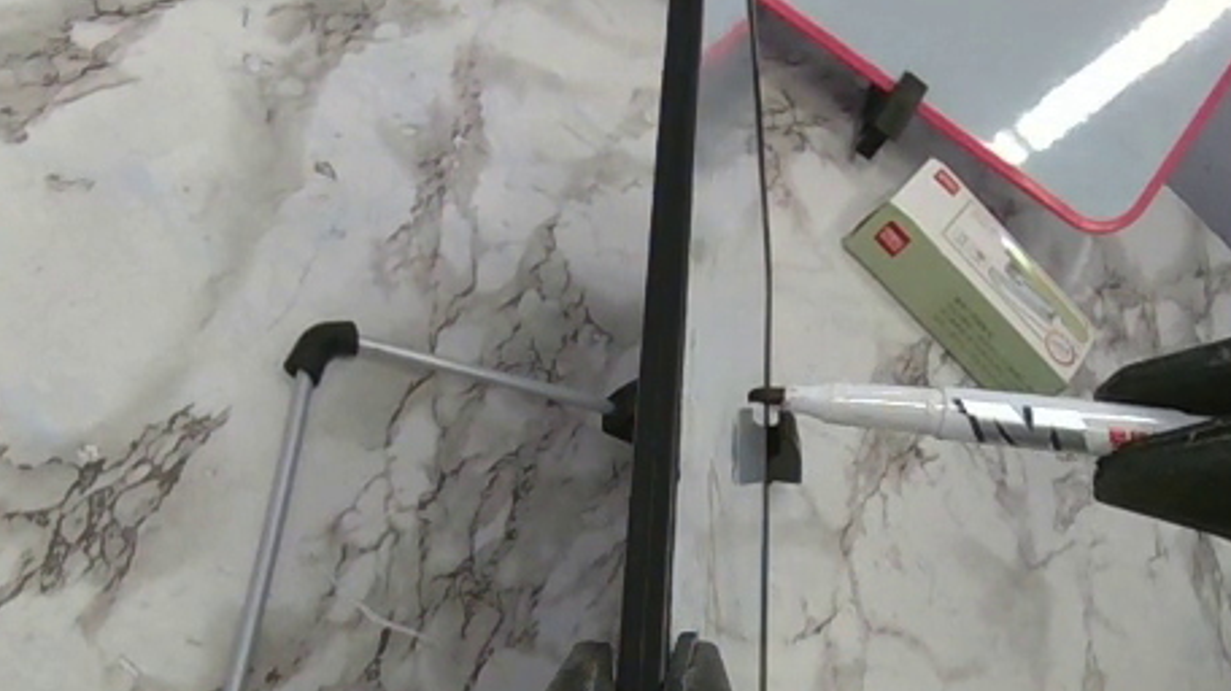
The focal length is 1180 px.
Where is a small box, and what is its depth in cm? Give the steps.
Position in the image: (929, 244)
Edges: (891, 201), (1065, 382)
Size in the image = √((1065 − 891)² + (382 − 201)²) = 251 px
Actual size ≈ 10.6 cm
Distance = focal length × actual size / size in the image = 1180 × 10.6 / 251 = 49.8 cm
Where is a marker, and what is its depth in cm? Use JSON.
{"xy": [1010, 419], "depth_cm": 21.5}
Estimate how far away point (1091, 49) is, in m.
0.533
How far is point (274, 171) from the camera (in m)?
0.370
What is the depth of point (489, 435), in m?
0.368
